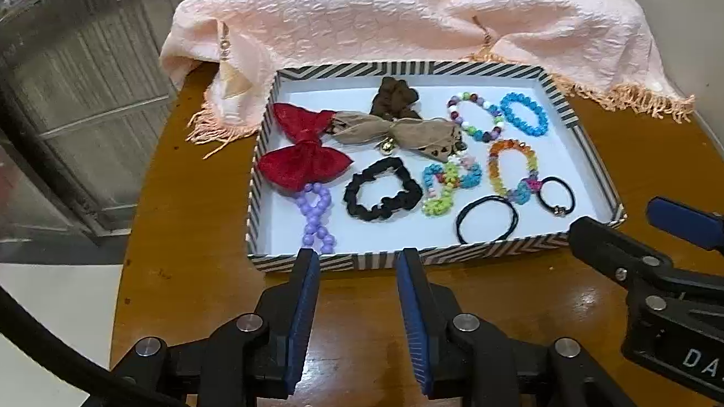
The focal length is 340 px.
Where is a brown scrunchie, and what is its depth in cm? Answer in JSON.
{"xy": [395, 96], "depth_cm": 35.4}
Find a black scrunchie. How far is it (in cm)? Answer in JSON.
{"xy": [384, 190], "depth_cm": 30.8}
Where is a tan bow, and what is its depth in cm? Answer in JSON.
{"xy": [398, 132], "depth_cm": 32.3}
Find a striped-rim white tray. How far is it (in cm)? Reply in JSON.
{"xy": [588, 154], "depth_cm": 29.5}
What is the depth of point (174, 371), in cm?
6.3
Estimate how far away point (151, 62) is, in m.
0.701
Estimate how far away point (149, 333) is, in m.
0.227
